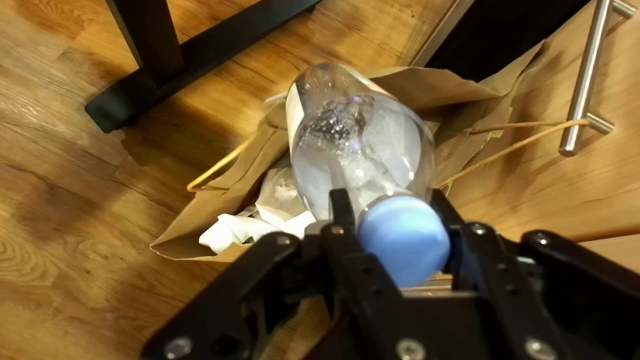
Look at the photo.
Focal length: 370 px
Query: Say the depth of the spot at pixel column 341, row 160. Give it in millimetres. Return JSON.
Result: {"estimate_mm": 178}
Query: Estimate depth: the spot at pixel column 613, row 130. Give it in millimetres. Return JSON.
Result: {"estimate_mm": 263}
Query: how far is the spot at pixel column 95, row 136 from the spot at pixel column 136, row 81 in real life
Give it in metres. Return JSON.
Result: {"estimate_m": 0.168}
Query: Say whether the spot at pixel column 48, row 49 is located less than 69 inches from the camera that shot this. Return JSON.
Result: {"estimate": true}
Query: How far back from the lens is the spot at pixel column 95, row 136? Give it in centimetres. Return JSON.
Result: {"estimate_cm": 82.9}
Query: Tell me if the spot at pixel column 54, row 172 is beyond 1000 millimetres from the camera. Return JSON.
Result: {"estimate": false}
